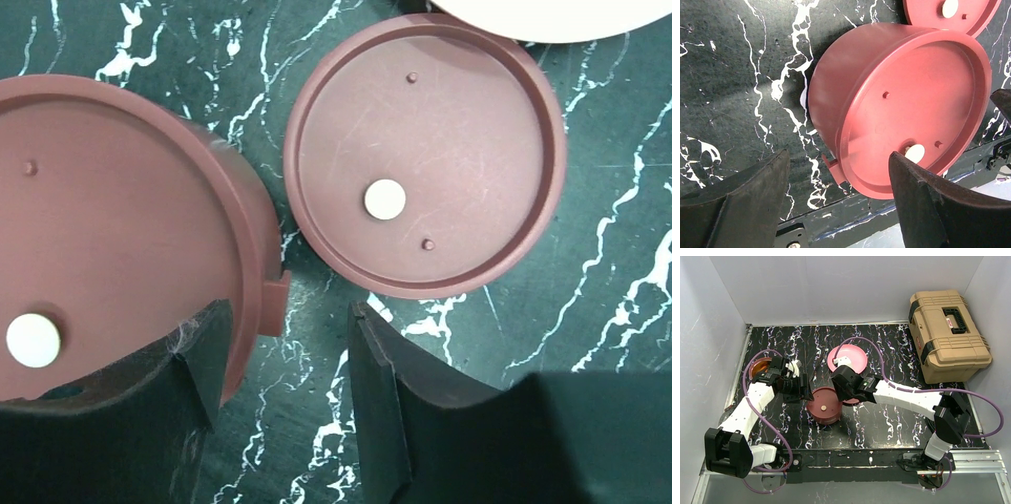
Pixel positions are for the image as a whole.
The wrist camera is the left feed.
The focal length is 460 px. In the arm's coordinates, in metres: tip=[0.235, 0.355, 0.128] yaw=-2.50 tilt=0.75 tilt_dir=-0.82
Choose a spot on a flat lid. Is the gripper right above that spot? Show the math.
Flat lid: at (32, 241)
Where the gripper would land: (291, 298)
Offset right in the picture ≈ -0.099 m
Offset up in the picture ≈ 0.021 m
Picture right, in the arm's axes = (cos(yaw), sin(yaw)) = (cos(-2.50), sin(-2.50)) = (-0.801, -0.598)
Picture up, in the arm's axes = (-sin(yaw), cos(yaw)) = (0.598, -0.801)
Move = offset right × picture right + offset up × picture up = -0.099 × (-0.801, -0.598) + 0.021 × (0.598, -0.801) = (0.092, 0.042) m
Target = tip + move = (0.235, 0.355) + (0.092, 0.042) = (0.327, 0.397) m
Distance to move = √(0.092² + 0.042²) = 0.101 m
Lined up (within 0.02 m)? 0.101 ≥ 0.02, so no
